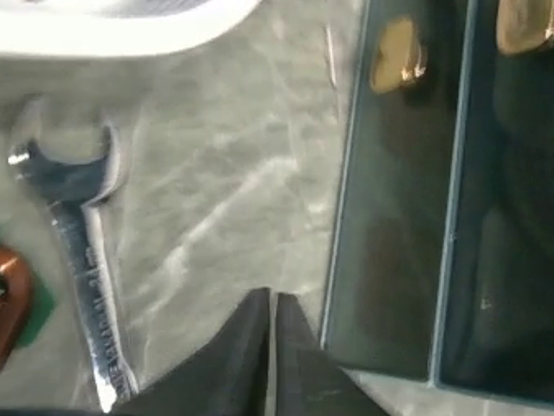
Operator: how far apart point (4, 0) and the silver spanner at (84, 262)
A rough figure will do.
Robot: 109 mm.
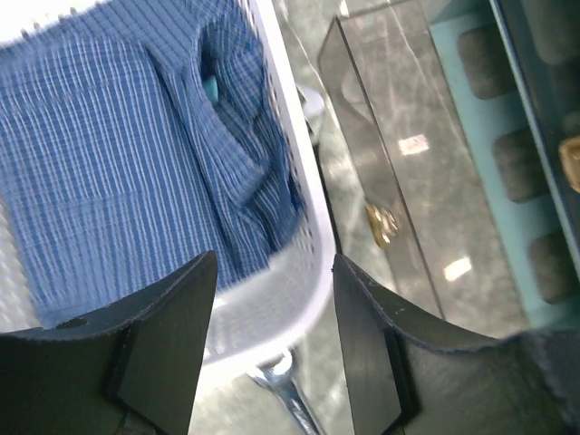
Operator: how far apart point (489, 47) and the blue striped cloth at (118, 154)
A rough figure will do.
Robot: 360 mm.
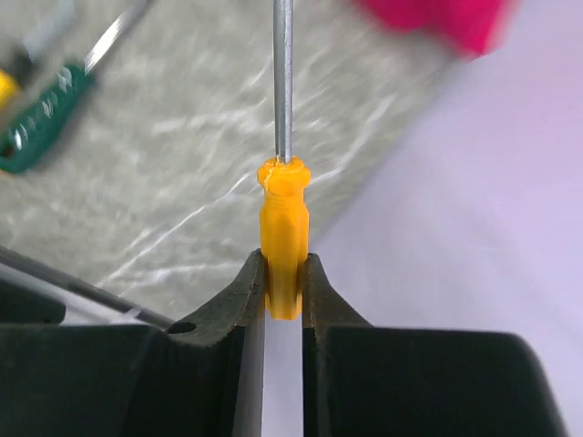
Operator: how far apart point (177, 217) and the screwdriver at (285, 232)
A rough figure will do.
Robot: 217 mm.
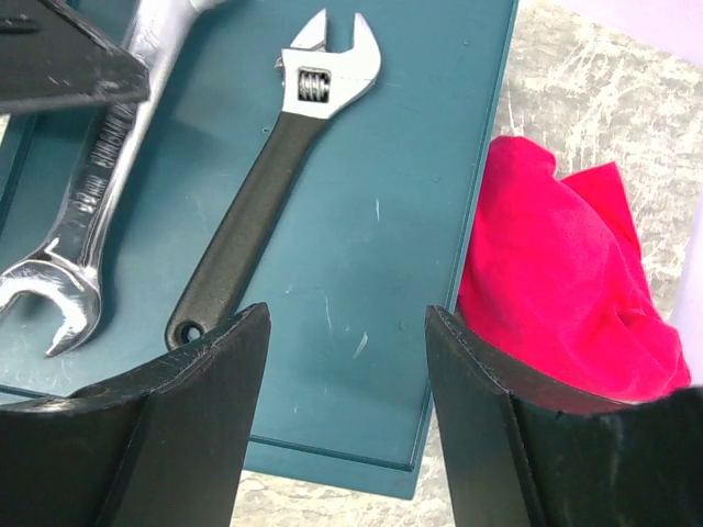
Operator: how far apart point (274, 18) and the red cloth at (560, 276)
A rough figure will do.
Robot: 264 mm.
